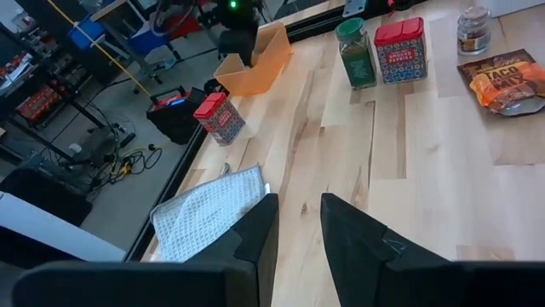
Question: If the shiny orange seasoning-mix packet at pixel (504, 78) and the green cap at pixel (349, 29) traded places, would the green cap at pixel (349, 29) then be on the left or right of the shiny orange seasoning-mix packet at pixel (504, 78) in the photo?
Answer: right

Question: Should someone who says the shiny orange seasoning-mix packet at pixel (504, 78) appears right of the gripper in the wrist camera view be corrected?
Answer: no

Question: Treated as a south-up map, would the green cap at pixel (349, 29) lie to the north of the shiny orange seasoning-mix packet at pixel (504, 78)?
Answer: no

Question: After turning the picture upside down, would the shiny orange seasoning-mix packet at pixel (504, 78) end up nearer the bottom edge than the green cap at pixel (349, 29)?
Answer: no

